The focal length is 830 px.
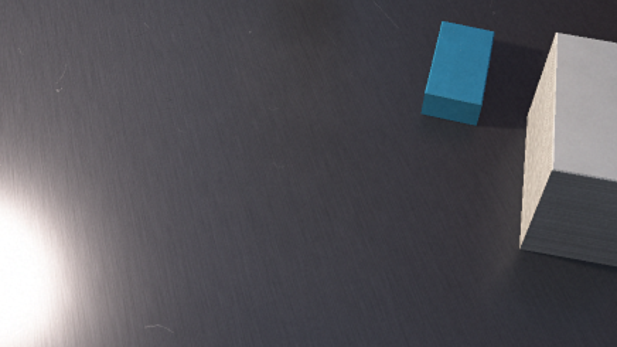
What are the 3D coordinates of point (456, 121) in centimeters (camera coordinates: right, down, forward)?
(10.7, -3.8, 59.5)

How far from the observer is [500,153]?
57.9 centimetres

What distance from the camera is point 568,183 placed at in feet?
1.538

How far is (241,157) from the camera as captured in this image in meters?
0.572

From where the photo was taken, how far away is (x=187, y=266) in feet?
1.706

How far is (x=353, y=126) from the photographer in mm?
591

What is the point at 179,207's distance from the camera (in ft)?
1.793

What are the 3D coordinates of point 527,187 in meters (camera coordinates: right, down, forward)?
(0.145, 0.009, 0.542)

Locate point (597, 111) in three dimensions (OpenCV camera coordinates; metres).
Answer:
(0.175, -0.038, 0.490)

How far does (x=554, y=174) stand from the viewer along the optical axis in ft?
1.528

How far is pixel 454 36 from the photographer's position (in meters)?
0.616

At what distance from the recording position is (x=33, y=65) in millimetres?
620
